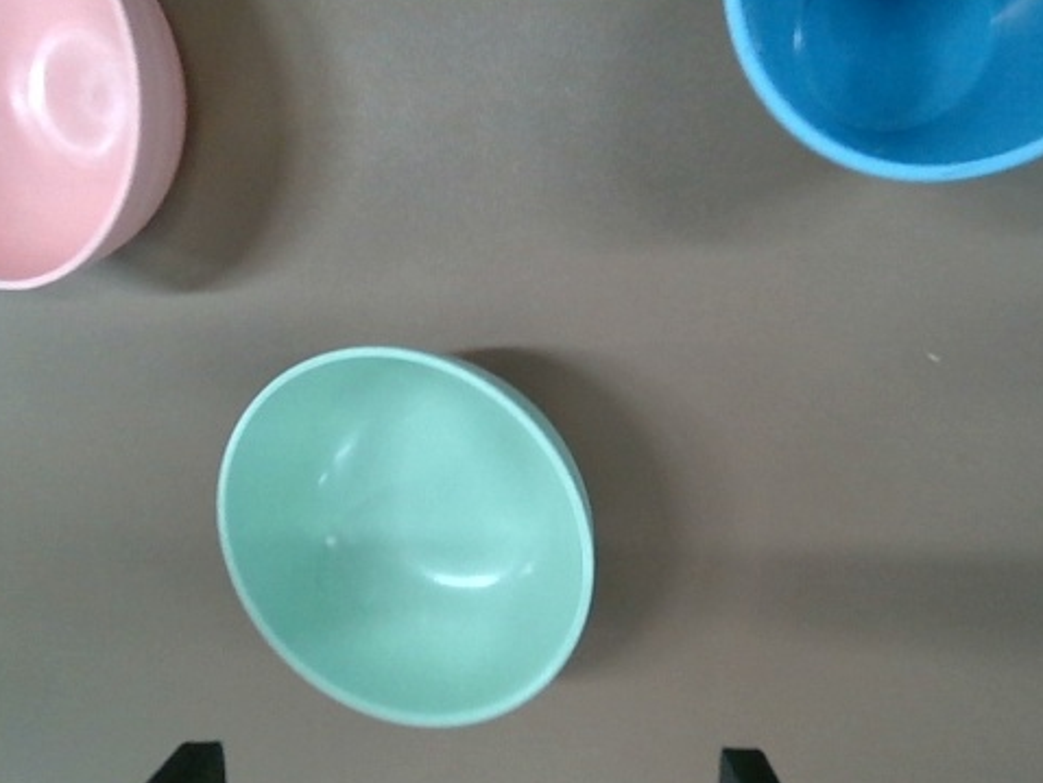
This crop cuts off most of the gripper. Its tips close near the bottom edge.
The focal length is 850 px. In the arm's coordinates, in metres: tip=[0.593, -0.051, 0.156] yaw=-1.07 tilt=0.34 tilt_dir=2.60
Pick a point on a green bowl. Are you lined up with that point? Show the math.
Green bowl: pixel (406, 526)
Going straight down, the gripper lands at: (595, 560)
Offset right in the picture ~ -0.088 m
Offset up in the picture ~ -0.017 m, ignoring height (the point only appears above the landing spot because of the viewpoint)
Picture right, in the arm's axes = (cos(yaw), sin(yaw)) = (cos(-1.07), sin(-1.07)) = (0.480, -0.877)
Picture up, in the arm's axes = (-sin(yaw), cos(yaw)) = (0.877, 0.480)
Move = offset right * picture right + offset up * picture up = -0.088 * (0.480, -0.877) + (-0.017) * (0.877, 0.480) = (-0.057, 0.069) m
New position = tip + move = (0.593, -0.051) + (-0.057, 0.069) = (0.536, 0.018) m
Distance to move = sqrt((-0.057)**2 + 0.069**2) = 0.089 m
Lined up (within 0.02 m)? 0.089 >= 0.02, so no
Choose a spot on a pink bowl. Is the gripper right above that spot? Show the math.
Pink bowl: pixel (9, 97)
Going straight down, the gripper lands at: (595, 560)
Offset right in the picture ~ -0.237 m
Offset up in the picture ~ 0.149 m
Picture right, in the arm's axes = (cos(yaw), sin(yaw)) = (cos(-1.07), sin(-1.07)) = (0.480, -0.877)
Picture up, in the arm's axes = (-sin(yaw), cos(yaw)) = (0.877, 0.480)
Move = offset right * picture right + offset up * picture up = -0.237 * (0.480, -0.877) + 0.149 * (0.877, 0.480) = (0.017, 0.279) m
New position = tip + move = (0.593, -0.051) + (0.017, 0.279) = (0.610, 0.228) m
Distance to move = sqrt(0.017**2 + 0.279**2) = 0.280 m
Lined up (within 0.02 m)? 0.280 >= 0.02, so no
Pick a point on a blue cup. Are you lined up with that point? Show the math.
Blue cup: pixel (915, 53)
Going straight down, the gripper lands at: (595, 560)
Offset right in the picture ~ 0.084 m
Offset up in the picture ~ 0.147 m
Picture right, in the arm's axes = (cos(yaw), sin(yaw)) = (cos(-1.07), sin(-1.07)) = (0.480, -0.877)
Picture up, in the arm's axes = (-sin(yaw), cos(yaw)) = (0.877, 0.480)
Move = offset right * picture right + offset up * picture up = 0.084 * (0.480, -0.877) + 0.147 * (0.877, 0.480) = (0.169, -0.003) m
New position = tip + move = (0.593, -0.051) + (0.169, -0.003) = (0.762, -0.054) m
Distance to move = sqrt(0.169**2 + (-0.003)**2) = 0.169 m
Lined up (within 0.02 m)? 0.169 >= 0.02, so no
